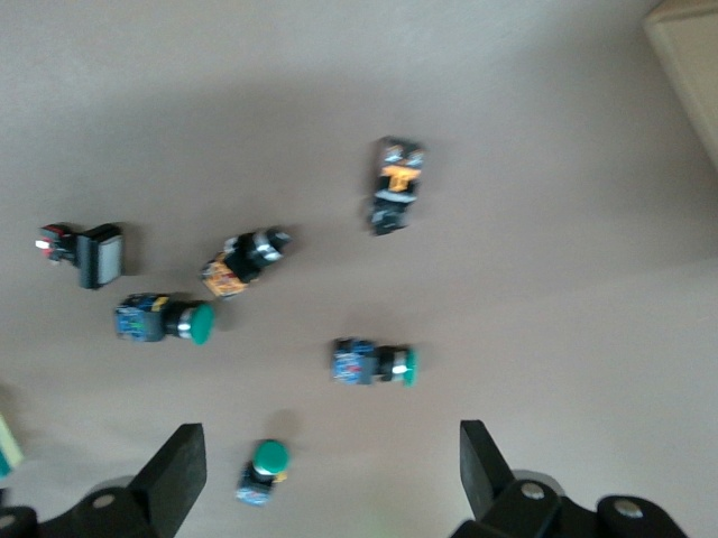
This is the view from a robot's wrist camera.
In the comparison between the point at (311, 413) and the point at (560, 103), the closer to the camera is the point at (560, 103).
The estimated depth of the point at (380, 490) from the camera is fifty-two centimetres.
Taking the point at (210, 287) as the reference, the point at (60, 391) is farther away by eight centimetres.
